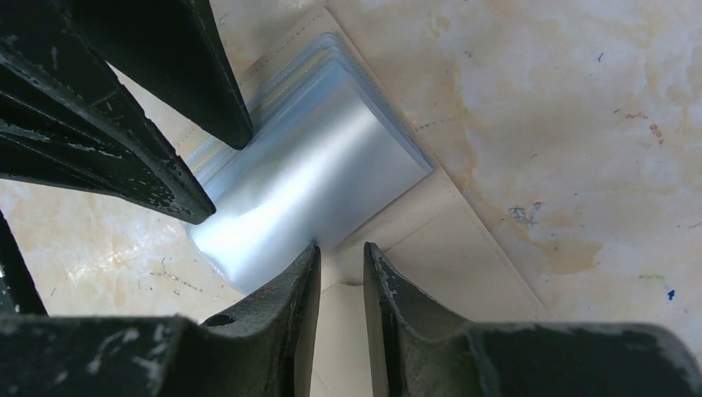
The z-distance from the camera to pixel 136,251 is 0.19 m.
As far as I can tell, pixel 136,286 is 0.19 m from the camera.
The depth at pixel 383,283 is 0.10 m.
